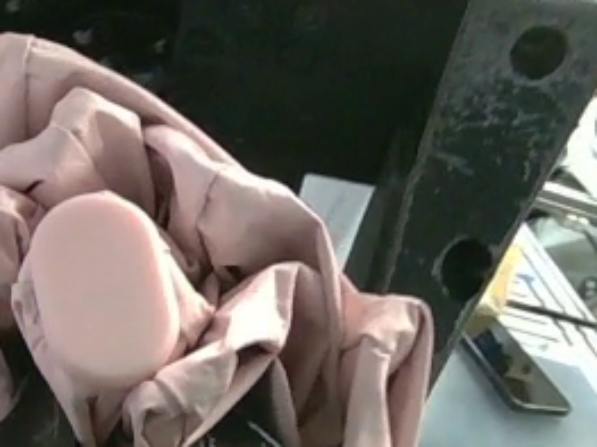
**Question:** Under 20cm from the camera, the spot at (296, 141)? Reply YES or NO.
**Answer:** YES.

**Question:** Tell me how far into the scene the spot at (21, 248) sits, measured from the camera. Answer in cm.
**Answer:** About 10.6cm.

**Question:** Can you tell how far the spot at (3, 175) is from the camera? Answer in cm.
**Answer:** Maybe 11.2cm.

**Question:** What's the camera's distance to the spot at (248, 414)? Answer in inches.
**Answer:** It's roughly 4.2in from the lens.

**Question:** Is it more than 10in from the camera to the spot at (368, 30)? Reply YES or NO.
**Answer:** NO.

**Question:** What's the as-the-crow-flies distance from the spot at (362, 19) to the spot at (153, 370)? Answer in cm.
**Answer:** roughly 6.5cm

